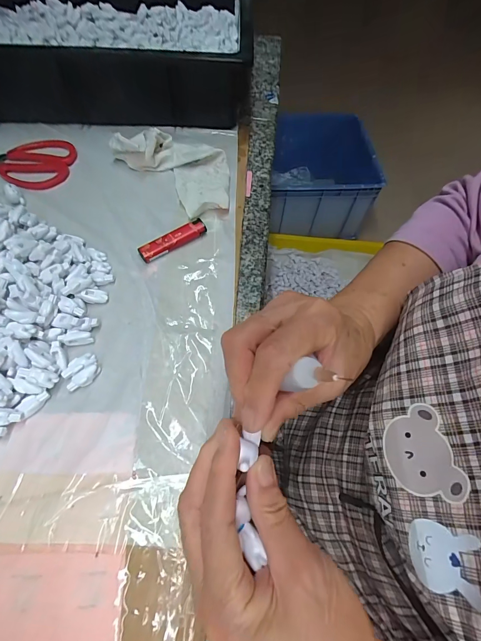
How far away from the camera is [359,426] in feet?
1.025

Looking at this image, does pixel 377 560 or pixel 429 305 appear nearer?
pixel 429 305

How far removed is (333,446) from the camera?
0.323 meters

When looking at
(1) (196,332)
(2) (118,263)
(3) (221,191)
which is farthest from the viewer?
(3) (221,191)

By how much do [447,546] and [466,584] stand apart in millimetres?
16

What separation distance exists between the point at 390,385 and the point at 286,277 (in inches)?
40.80

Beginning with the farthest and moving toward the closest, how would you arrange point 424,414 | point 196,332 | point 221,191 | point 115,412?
point 221,191
point 196,332
point 115,412
point 424,414

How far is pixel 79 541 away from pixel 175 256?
25.3 centimetres

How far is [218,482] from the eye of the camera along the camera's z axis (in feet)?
0.527

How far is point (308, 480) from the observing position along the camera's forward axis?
313 mm

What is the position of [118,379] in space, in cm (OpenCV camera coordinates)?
(-10.4, 5.1, 27.6)

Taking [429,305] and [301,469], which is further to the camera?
[301,469]

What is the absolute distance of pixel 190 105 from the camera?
16.99 inches

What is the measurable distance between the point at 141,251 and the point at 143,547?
257mm

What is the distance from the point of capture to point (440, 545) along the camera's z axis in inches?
6.70

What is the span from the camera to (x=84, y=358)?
0.279 m

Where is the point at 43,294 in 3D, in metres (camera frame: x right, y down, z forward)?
(-0.182, -0.024, 0.297)

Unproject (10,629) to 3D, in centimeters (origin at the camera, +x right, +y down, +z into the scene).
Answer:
(-14.3, 19.2, 20.0)

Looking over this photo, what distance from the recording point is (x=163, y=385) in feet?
0.897

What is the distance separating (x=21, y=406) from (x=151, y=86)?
1.316 feet

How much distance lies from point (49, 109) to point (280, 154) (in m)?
1.134

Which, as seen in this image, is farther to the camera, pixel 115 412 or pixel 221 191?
pixel 221 191

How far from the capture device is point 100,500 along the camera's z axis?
23.1 cm
